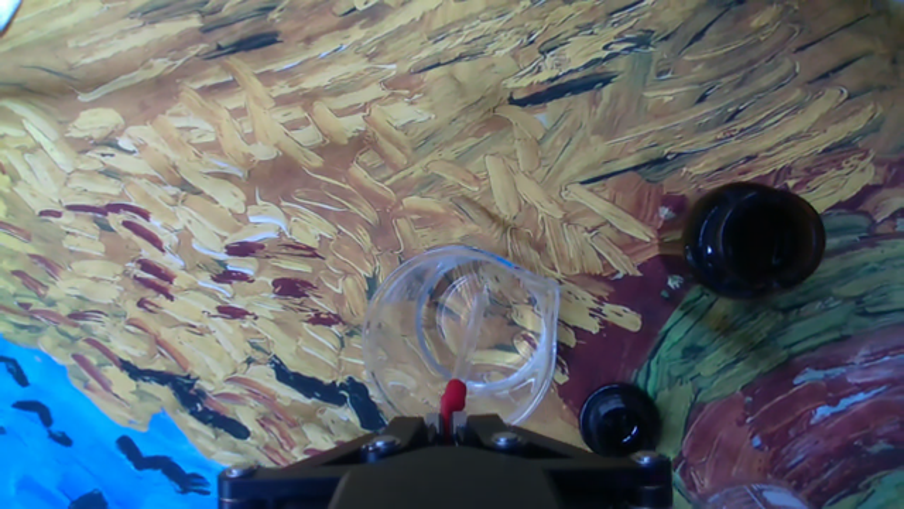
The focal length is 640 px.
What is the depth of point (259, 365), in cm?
39.9
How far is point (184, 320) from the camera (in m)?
0.406
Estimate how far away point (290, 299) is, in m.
0.397
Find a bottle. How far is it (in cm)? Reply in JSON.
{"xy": [753, 239], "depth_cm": 27.0}
